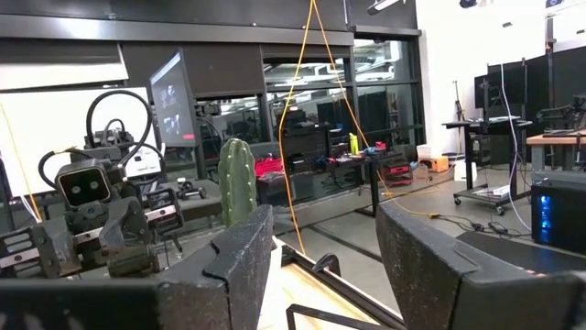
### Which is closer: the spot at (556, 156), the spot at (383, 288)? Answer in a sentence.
For the spot at (556, 156) versus the spot at (383, 288), closer to the camera is the spot at (383, 288).

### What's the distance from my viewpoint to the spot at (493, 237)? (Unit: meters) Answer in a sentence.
The depth of the spot at (493, 237) is 2.75 metres.

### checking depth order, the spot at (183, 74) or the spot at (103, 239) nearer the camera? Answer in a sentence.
Looking at the spot at (183, 74) and the spot at (103, 239), the camera sits closer to the spot at (103, 239).

